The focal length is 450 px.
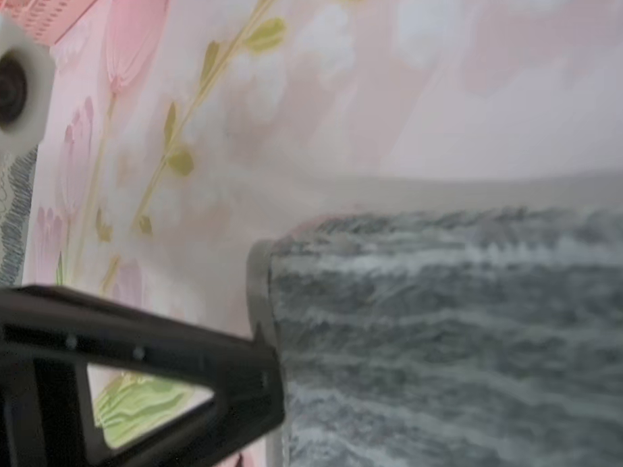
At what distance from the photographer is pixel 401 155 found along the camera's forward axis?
0.516 feet

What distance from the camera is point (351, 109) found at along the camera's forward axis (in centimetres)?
17.3

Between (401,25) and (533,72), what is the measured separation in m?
0.045

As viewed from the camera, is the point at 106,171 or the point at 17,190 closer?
the point at 106,171

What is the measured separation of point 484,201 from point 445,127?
2.4 centimetres

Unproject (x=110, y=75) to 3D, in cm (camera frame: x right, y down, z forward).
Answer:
(-15.8, -11.9, 33.6)

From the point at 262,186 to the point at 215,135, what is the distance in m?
0.048

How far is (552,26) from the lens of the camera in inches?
5.31

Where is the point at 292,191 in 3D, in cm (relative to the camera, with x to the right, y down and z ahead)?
(-0.9, -1.5, 18.8)

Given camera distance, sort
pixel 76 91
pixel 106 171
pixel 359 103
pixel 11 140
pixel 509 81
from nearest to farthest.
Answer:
pixel 11 140 < pixel 509 81 < pixel 359 103 < pixel 106 171 < pixel 76 91

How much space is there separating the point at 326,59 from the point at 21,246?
521mm

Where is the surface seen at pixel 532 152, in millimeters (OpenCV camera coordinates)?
(51, -18, 134)

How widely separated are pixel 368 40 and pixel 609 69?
0.070 meters

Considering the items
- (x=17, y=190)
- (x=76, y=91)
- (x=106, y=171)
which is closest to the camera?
(x=106, y=171)

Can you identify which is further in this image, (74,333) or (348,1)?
(348,1)

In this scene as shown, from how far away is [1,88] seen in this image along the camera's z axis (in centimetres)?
11.3

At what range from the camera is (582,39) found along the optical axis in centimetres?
13.0

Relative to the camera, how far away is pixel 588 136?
127mm

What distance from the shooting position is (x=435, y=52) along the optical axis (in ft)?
0.507

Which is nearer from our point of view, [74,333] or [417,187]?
[74,333]

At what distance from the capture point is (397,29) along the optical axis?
0.164 metres

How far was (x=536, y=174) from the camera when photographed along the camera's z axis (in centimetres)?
13.2

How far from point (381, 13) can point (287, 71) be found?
44mm
